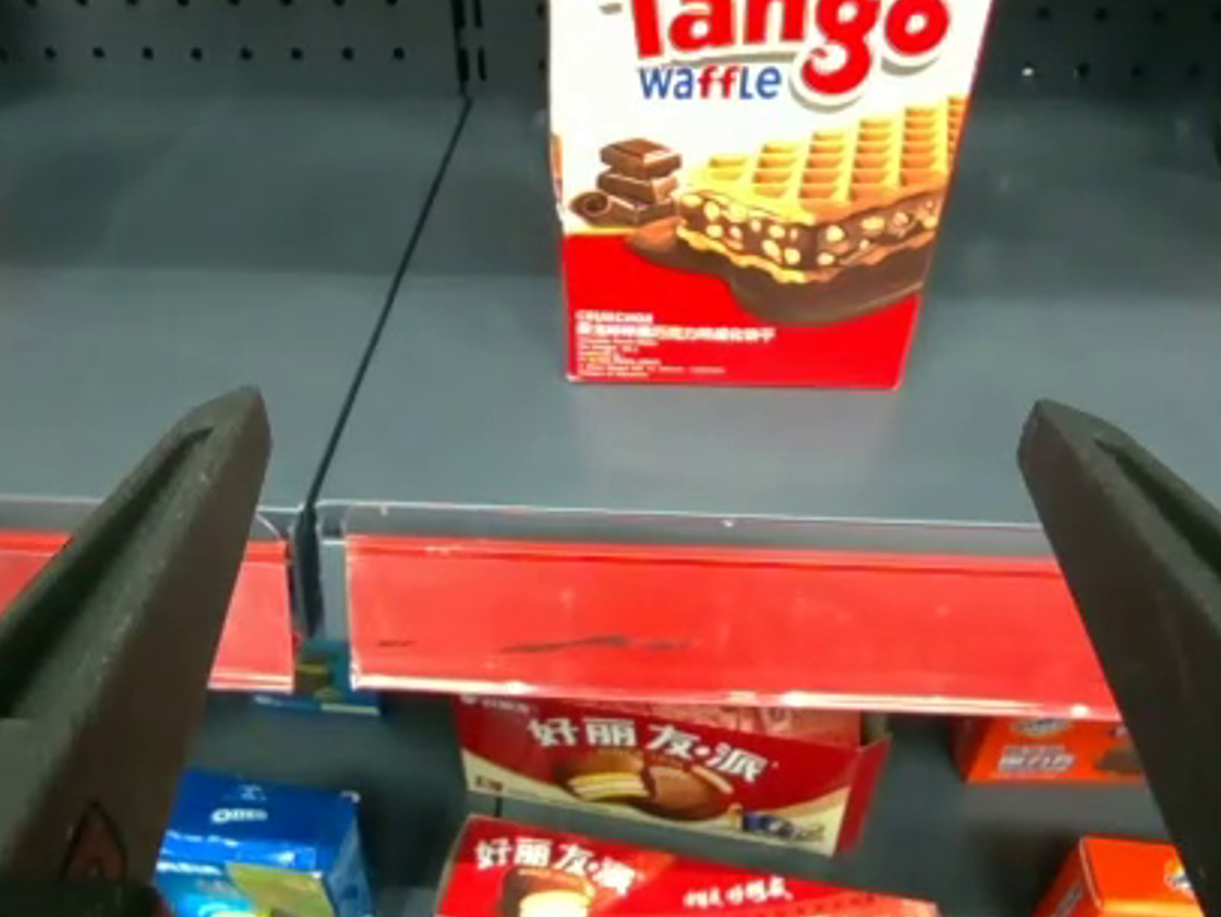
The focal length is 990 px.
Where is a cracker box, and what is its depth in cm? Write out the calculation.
Position in the image: (762, 34)
Opposite edges: (551, 150), (957, 150)
Apparent size = 957 - 551 = 406 px
True size ≈ 10.2 cm
Depth = focal length × true size / apparent size = 990 × 10.2 / 406 = 24.9 cm
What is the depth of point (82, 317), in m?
0.34
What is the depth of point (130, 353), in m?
0.32
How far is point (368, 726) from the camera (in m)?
0.68
